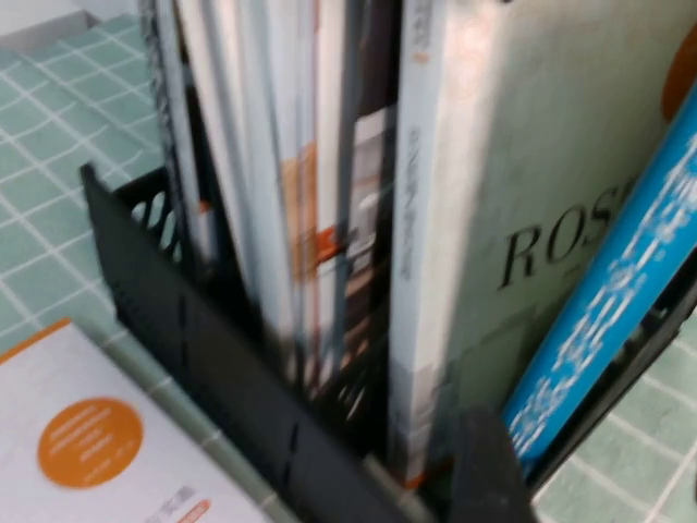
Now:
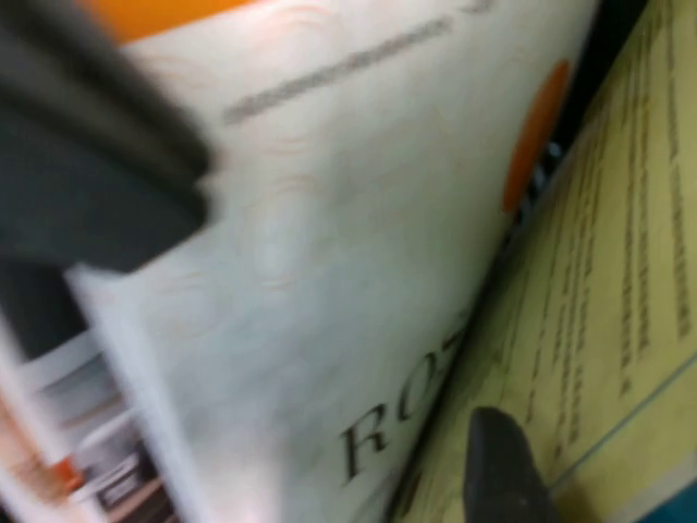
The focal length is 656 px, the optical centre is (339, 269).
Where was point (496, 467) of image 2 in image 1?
on the gripper
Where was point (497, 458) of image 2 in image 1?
on the gripper
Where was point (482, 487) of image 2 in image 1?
on the gripper
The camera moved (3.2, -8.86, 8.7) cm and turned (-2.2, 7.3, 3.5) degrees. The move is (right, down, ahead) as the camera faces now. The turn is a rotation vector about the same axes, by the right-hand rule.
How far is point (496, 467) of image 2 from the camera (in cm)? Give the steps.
Same point in image 1: it moves with the camera, so can't triangulate
Estimated depth ≈ 8.8 cm
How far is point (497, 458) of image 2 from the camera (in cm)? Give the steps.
Same point in image 1: it moves with the camera, so can't triangulate
Estimated depth ≈ 9.1 cm
